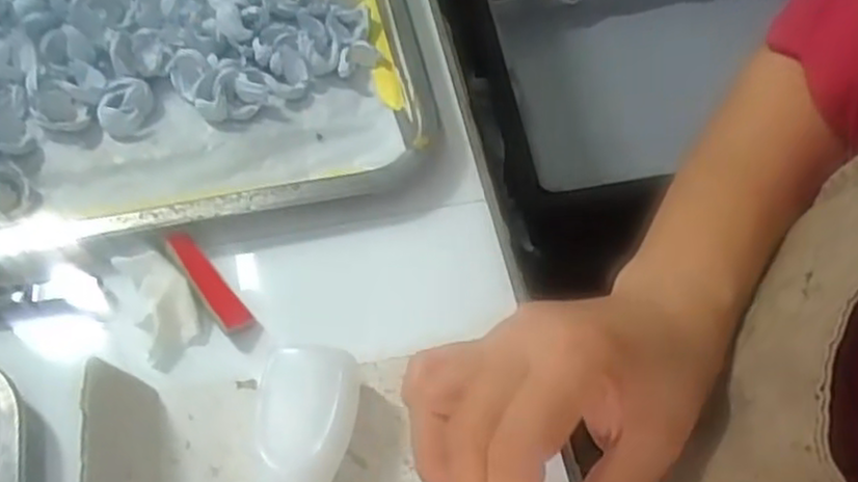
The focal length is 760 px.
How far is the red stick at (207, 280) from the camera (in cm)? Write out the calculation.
Endpoints: (169, 235), (246, 334)
Physical size ~ 6.1 cm
Size in pixels = sqrt((246 - 169)**2 + (334 - 235)**2) = 125 px
Depth = focal length * physical size / size in pixels = 760 * 6.1 / 125 = 37.1 cm
